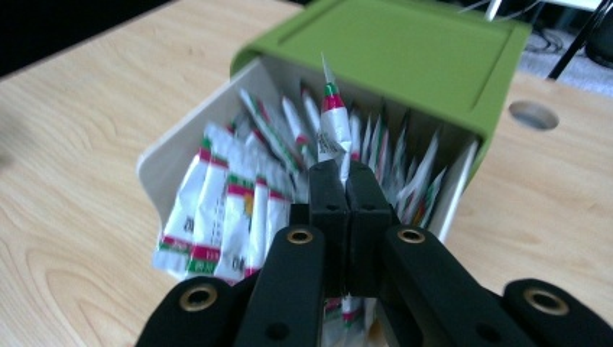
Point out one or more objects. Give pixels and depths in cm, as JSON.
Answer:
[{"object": "open box", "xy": [174, 148], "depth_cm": 16.1}]

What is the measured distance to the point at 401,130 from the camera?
0.188 m

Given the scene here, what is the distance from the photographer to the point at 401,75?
0.168 meters

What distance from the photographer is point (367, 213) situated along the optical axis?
7.9 centimetres

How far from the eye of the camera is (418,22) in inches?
8.42

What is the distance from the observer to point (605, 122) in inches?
13.38

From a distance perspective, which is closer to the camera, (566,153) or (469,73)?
(469,73)

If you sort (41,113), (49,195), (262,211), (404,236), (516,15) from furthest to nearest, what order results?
(516,15)
(41,113)
(49,195)
(262,211)
(404,236)

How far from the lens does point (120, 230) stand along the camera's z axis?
25.2 centimetres

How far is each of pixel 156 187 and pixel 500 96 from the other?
0.180 m

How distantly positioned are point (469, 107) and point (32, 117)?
423 millimetres

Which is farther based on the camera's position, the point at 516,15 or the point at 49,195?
the point at 516,15

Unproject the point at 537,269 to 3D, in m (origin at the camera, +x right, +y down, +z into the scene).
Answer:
(0.173, 0.071, 0.232)

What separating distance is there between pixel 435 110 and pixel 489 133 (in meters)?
0.025

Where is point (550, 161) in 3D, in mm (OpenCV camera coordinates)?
(239, -13, 303)

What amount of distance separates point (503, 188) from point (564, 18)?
6.865ft

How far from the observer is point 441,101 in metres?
0.153

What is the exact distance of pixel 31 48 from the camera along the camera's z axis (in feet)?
2.167
